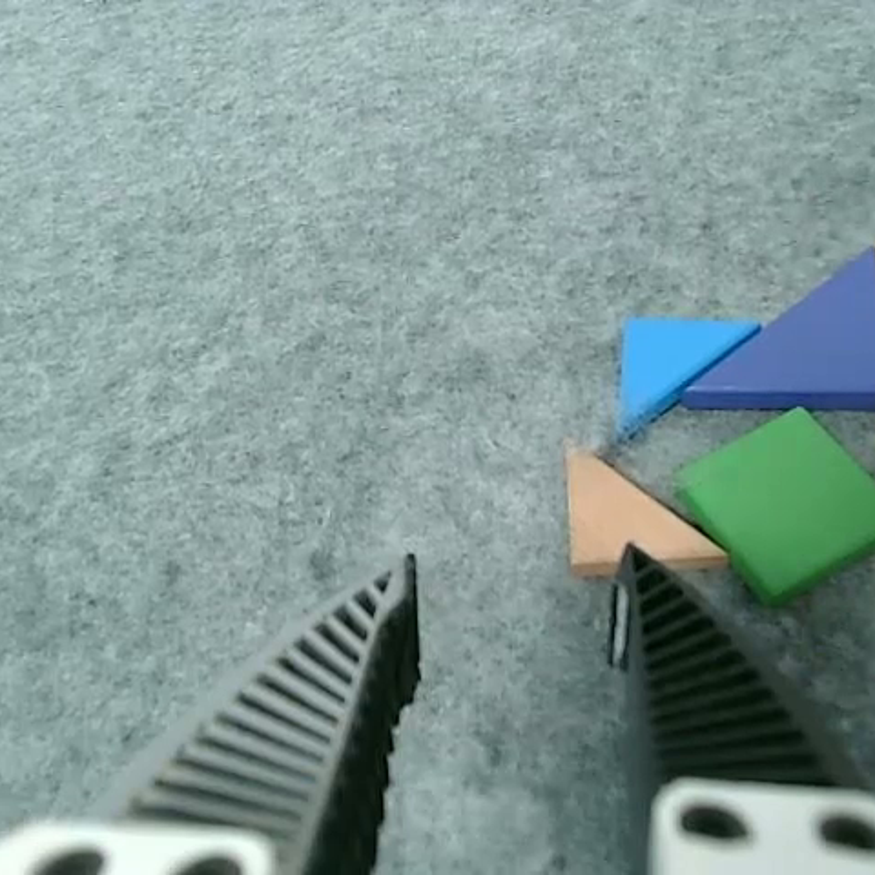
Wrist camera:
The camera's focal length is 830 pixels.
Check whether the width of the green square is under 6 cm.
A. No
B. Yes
B
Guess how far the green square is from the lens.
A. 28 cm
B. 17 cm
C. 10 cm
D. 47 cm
B
